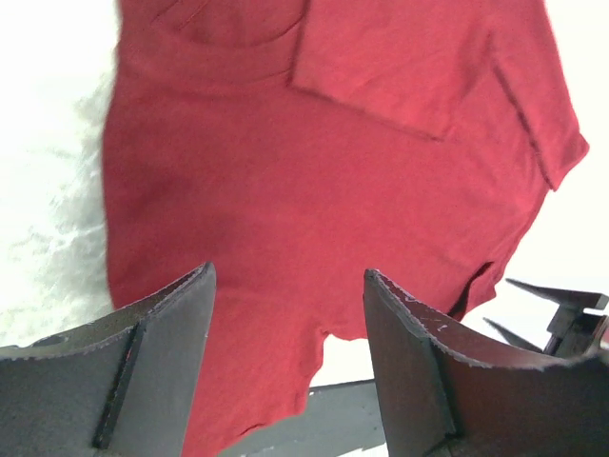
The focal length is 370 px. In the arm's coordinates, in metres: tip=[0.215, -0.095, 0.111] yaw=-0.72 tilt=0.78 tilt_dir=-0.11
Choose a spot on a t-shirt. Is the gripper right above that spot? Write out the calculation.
T-shirt: at (297, 145)
Spot straight below the gripper: (187, 200)
Offset right in the image ~ 0.079 m
Offset up in the image ~ 0.022 m
Image right, in the arm's axes = (cos(yaw), sin(yaw)) = (cos(-0.72), sin(-0.72)) = (0.752, -0.659)
Image up, in the arm's axes = (-sin(yaw), cos(yaw)) = (0.659, 0.752)
Move = offset right * image right + offset up * image up = 0.079 * (0.752, -0.659) + 0.022 * (0.659, 0.752) = (0.074, -0.036) m
Target = tip + move = (0.215, -0.095) + (0.074, -0.036) = (0.289, -0.131) m
Length of the move = sqrt(0.074**2 + (-0.036)**2) = 0.082 m
Lined up (within 0.02 m)? 0.082 >= 0.02, so no
